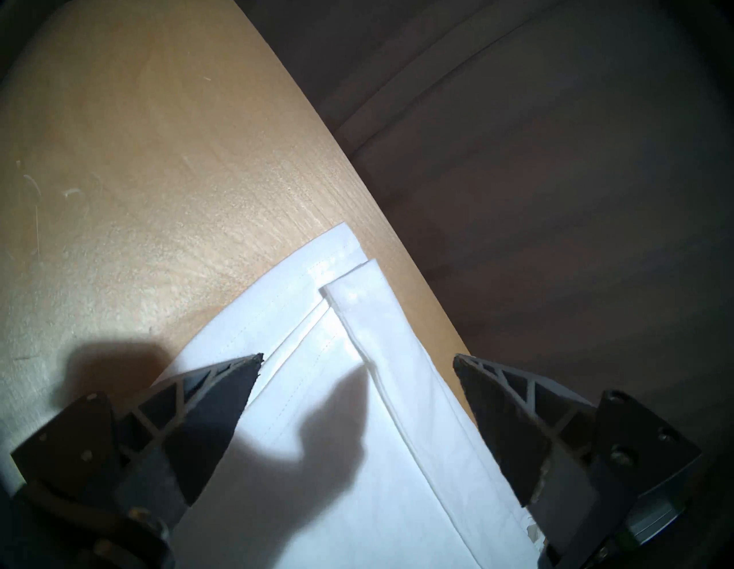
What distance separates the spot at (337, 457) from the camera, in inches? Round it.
roughly 6 inches
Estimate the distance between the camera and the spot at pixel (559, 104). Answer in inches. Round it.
roughly 19 inches
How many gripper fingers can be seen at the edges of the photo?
Two gripper fingers can be seen.
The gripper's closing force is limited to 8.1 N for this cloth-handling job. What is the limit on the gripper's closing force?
8.1 N
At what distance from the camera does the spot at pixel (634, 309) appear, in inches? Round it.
roughly 23 inches
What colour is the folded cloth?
White
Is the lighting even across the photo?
No, the tabletop and cloth are lit brightly while the area to the upper right is dark.
